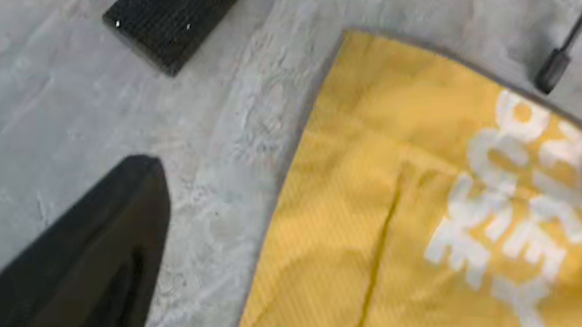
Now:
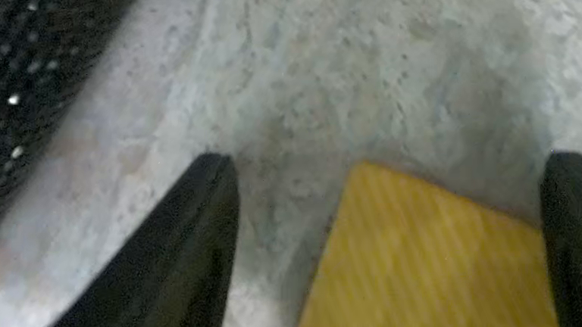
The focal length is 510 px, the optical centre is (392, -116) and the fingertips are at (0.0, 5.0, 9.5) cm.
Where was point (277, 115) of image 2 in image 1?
[317, 11]
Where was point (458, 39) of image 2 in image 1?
out of view
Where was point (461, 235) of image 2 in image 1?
[387, 47]
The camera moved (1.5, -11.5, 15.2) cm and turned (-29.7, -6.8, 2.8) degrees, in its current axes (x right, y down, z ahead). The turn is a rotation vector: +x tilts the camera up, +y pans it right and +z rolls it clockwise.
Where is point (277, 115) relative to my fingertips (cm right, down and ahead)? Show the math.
Match in image 1: (317, 11)
Lens distortion: small
Corrected for the turn = (317, 11) rotated by (29.7, 6.8, -2.8) degrees = (379, -258)
Shift in y = -258 - 115 = -373 px
Pixels from centre = -258 - (-116) = -142 px
Depth = (focal length * move down - pixels from centre * move ahead) / shift = (510 * (-11.5) - (-142) * 15.2) / (-373) = (-5865 - (-2158.4)) / (-373) = -3706.6 / (-373) = 9.9 cm
Right of the camera: about -2.2 cm
Down from the camera: about 4.2 cm
From the fingertips = (right, down, depth) - fingertips = (-2.2, 4.2, 9.9) - (0.0, 5.0, 9.5) = (-2.2, -0.8, 0.4) cm
Between the fingers? maybe
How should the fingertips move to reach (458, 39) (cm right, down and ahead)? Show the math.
Match in image 1: out of view, so can't triangulate
Estimated depth: about 10.0 cm
Right of the camera = (x - centre x) * depth / focal length = (458 - 392) * 10.0 / 510 = 1.3 cm
Down from the camera = (y - centre y) * depth / focal length = (39 - (-116)) * 10.0 / 510 = 3.0 cm
From the fingertips = (right, down, depth) - fingertips = (1.3, 3.0, 10.0) - (0.0, 5.0, 9.5) = (1.3, -2.0, 0.5) cm
Between the fingers? maybe
